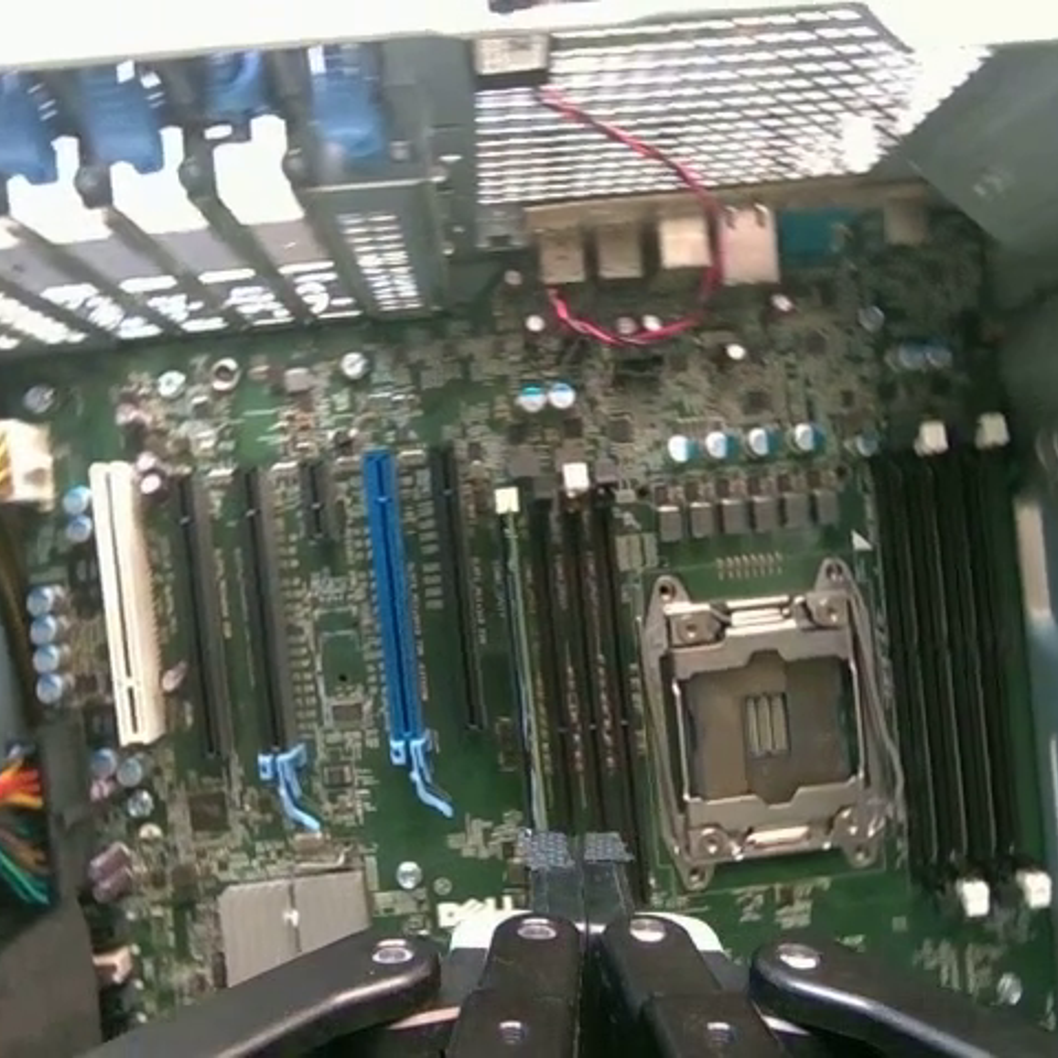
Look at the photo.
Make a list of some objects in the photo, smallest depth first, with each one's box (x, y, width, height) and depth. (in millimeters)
blue plastic latch: [75, 66, 88, 108]; 158 mm
blue plastic latch: [311, 46, 77, 117]; 160 mm
blue plastic latch: [203, 53, 64, 68]; 161 mm
white PCI slot: [88, 463, 80, 282]; 265 mm
black memory slot: [174, 474, 60, 284]; 269 mm
black memory slot: [238, 467, 55, 282]; 270 mm
blue PCIe slot: [361, 450, 91, 368]; 272 mm
black memory slot: [430, 445, 57, 285]; 274 mm
red wire: [538, 88, 185, 258]; 279 mm
black memory slot: [560, 505, 62, 328]; 281 mm
black memory slot: [527, 498, 59, 335]; 281 mm
black memory slot: [591, 489, 57, 415]; 282 mm
black memory slot: [873, 458, 68, 424]; 285 mm
silver CPU socket: [641, 560, 249, 328]; 285 mm
black memory slot: [928, 458, 70, 415]; 287 mm
black memory slot: [963, 454, 58, 406]; 288 mm

